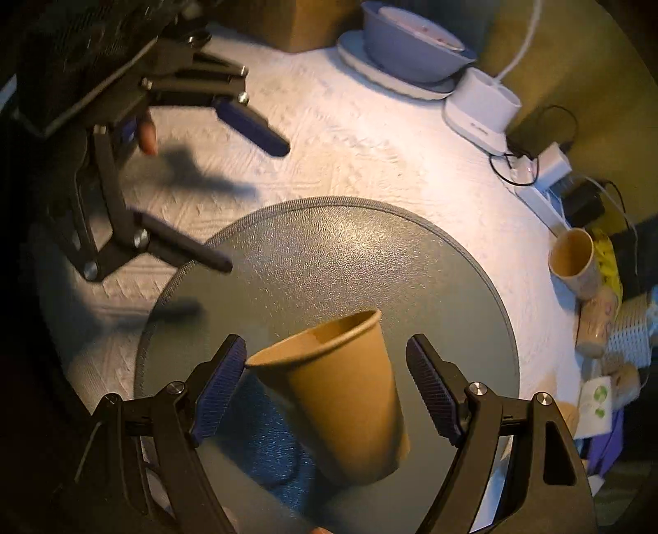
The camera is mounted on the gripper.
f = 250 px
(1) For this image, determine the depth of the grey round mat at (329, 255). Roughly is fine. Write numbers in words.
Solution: One hundred seventy-three millimetres.
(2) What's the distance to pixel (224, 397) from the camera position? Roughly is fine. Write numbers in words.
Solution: Eighty-four millimetres.
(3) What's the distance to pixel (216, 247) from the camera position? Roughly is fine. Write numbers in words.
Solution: One hundred fifty-eight millimetres.
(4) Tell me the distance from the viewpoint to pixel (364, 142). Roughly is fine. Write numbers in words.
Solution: Two hundred fourteen millimetres.
